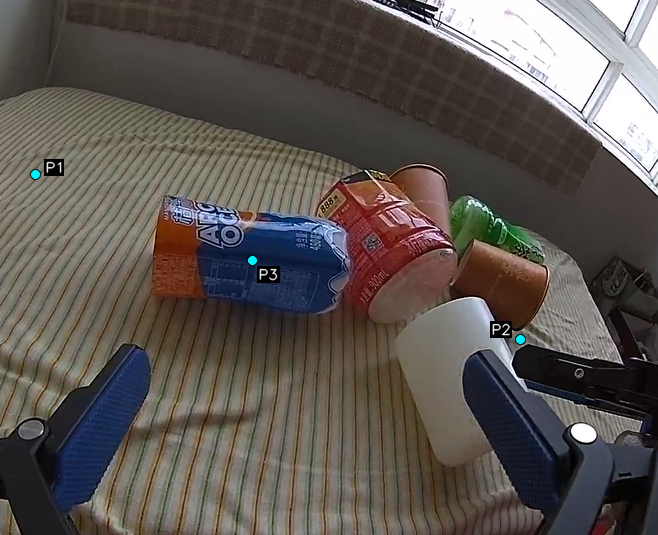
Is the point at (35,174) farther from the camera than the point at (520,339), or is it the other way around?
The point at (520,339).
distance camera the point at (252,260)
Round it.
8 inches.
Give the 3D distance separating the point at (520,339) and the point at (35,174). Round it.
19 inches.
